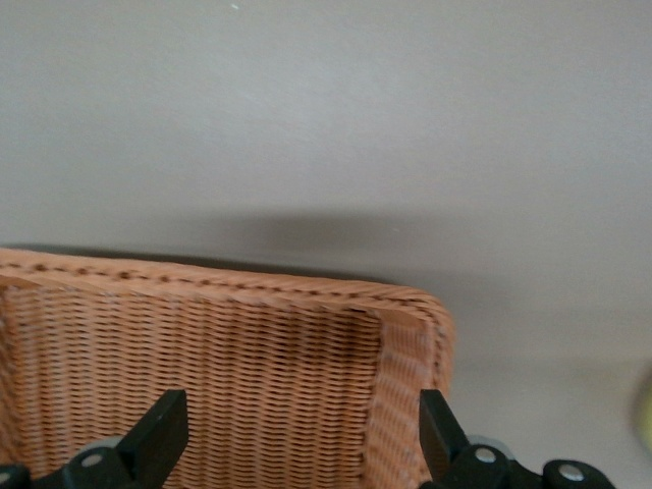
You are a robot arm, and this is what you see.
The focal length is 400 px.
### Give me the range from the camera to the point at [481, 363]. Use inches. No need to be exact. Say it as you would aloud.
twelve inches

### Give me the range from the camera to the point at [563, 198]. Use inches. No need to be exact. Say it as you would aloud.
eleven inches

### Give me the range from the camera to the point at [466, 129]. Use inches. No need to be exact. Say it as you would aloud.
eleven inches

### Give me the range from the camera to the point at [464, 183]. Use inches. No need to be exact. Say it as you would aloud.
eleven inches

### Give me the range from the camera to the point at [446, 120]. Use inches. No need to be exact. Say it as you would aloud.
eleven inches

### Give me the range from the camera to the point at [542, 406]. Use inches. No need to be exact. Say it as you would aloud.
thirteen inches

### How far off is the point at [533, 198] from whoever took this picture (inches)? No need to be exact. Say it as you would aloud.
eleven inches

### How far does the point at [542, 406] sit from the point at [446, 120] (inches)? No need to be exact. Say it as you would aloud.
ten inches

